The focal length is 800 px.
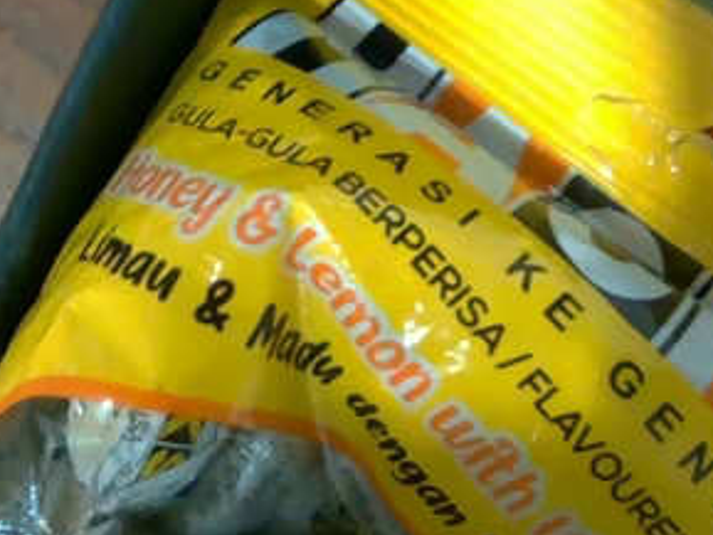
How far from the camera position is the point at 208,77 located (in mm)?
93

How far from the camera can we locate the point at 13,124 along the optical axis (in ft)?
0.50

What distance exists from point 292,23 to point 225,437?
0.161 ft

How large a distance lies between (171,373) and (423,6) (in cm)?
5.1

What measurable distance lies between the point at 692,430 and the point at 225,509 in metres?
0.05

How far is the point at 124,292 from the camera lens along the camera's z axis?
0.08 meters

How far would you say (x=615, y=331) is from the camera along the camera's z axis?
7.9cm

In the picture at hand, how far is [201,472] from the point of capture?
0.256 feet

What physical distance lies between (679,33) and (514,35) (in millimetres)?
18

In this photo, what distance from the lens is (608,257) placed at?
83mm

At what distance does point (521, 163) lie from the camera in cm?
9.1

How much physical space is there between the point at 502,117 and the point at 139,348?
0.05 meters

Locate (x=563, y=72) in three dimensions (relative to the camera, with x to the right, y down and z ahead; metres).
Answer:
(0.023, -0.022, 0.092)

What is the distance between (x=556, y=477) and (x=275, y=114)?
0.157ft

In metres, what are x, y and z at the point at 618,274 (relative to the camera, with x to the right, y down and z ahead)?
(0.027, 0.001, 0.082)

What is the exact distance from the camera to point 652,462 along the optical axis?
7.7 centimetres

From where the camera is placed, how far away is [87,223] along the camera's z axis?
89 millimetres

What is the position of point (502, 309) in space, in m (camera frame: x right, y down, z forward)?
(0.014, 0.004, 0.078)
